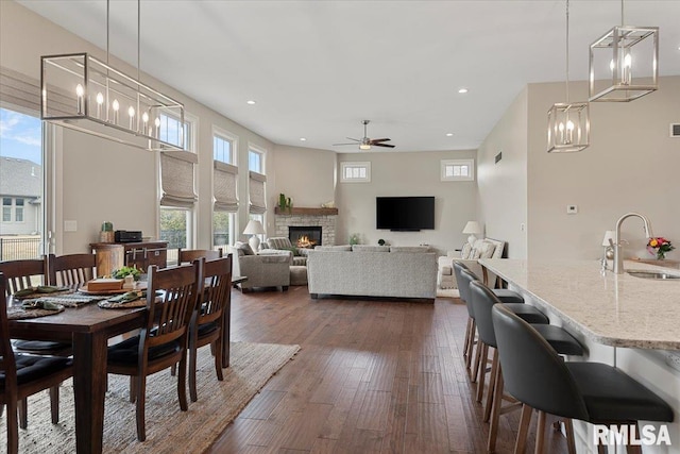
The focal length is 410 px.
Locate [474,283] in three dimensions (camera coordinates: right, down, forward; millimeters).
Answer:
(739, 310, 2240)

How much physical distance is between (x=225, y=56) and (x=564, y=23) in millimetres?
3715

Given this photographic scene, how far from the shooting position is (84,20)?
4.08 meters

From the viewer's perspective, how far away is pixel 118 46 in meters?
4.69

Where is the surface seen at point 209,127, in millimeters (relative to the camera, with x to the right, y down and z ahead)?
(-2316, -1777, 7246)

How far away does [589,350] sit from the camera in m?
2.00

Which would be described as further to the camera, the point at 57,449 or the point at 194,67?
the point at 194,67

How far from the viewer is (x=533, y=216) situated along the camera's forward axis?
5.75 metres

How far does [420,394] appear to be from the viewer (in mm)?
2842

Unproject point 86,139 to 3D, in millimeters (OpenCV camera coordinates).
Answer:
(-2919, -1004, 4691)

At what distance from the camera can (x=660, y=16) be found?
12.8 feet

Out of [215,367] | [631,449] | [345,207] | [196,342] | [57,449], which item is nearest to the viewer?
[631,449]

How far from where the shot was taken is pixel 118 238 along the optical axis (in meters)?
4.77

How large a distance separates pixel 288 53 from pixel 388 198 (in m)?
6.92

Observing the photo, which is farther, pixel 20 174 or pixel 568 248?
pixel 568 248

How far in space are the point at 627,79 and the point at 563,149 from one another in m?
1.13

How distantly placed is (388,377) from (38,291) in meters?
2.43

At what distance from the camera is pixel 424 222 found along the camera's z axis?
11156mm

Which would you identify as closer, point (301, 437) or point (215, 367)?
point (301, 437)

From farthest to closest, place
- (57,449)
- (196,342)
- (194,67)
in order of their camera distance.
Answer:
1. (194,67)
2. (196,342)
3. (57,449)

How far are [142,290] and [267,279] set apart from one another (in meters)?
4.45

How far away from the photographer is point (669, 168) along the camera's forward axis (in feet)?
17.9

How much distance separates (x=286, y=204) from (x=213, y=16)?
6743 millimetres
